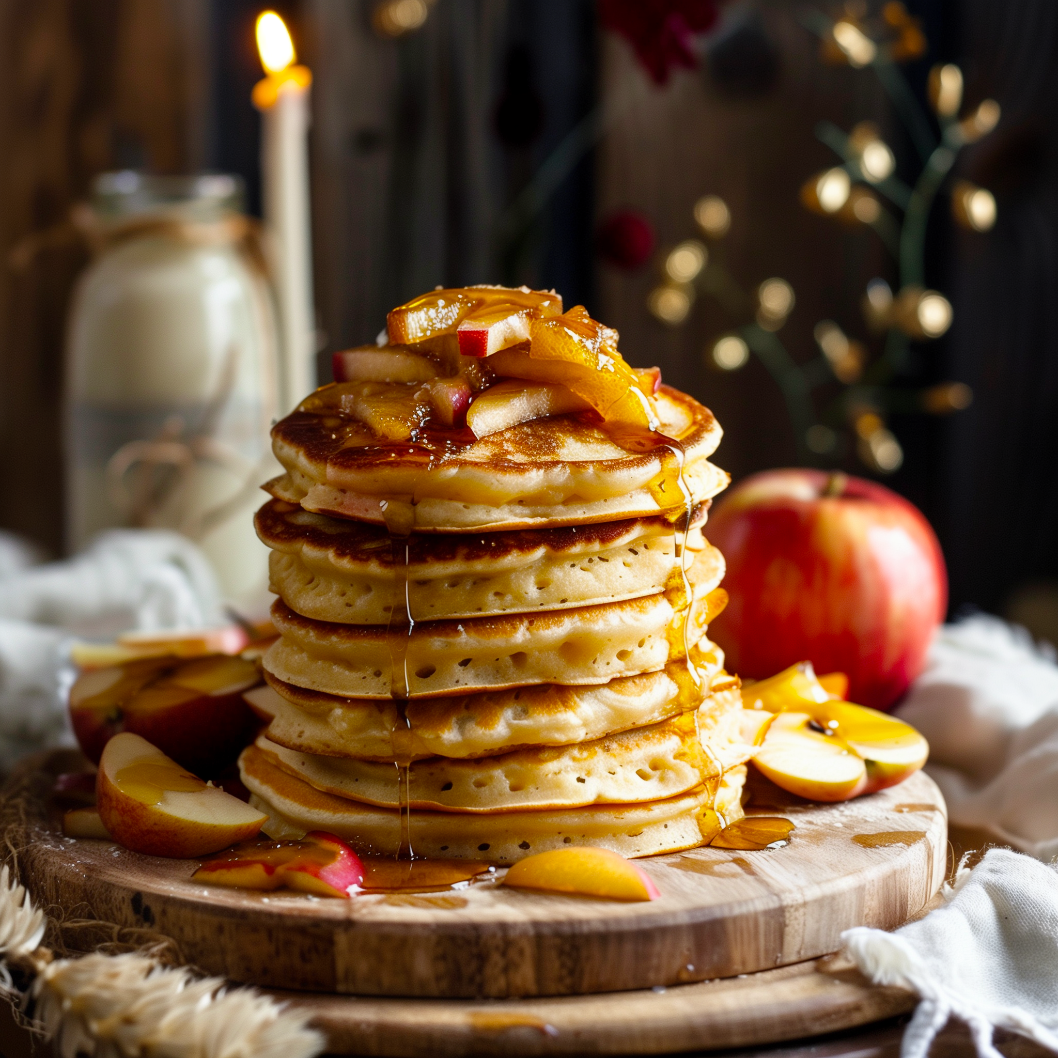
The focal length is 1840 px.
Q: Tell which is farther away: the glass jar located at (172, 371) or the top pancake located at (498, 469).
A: The glass jar
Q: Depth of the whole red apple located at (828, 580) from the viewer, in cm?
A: 59.0cm
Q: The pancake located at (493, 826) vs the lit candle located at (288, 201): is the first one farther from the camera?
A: No
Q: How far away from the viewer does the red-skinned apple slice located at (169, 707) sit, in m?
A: 0.501m
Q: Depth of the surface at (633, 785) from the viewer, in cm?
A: 45.3cm
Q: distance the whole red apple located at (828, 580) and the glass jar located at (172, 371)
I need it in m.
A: 0.278m
